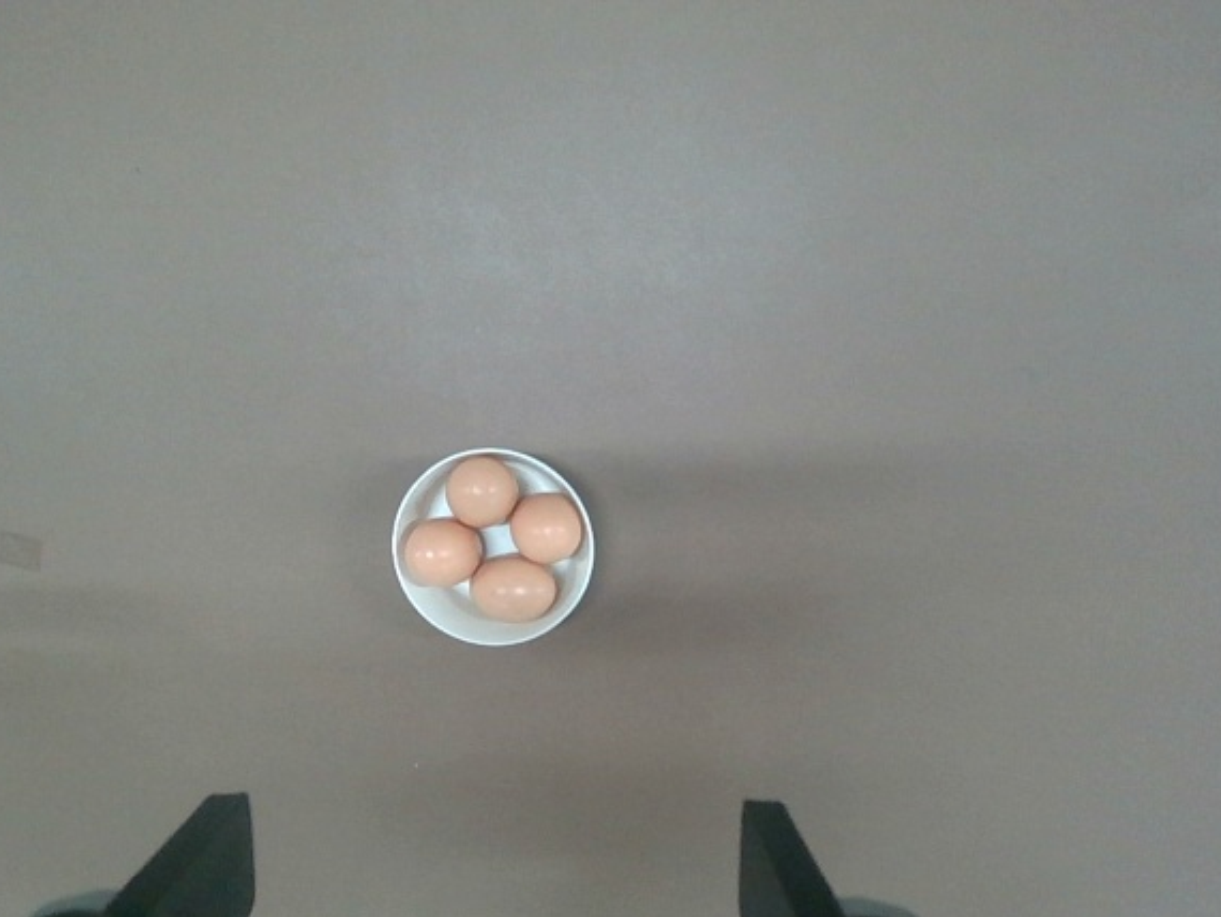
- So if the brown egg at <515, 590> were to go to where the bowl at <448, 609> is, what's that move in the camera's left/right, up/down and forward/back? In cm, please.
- Left 4.2 cm, down 1.4 cm and forward 2.0 cm
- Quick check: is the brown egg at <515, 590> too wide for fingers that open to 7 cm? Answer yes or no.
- No
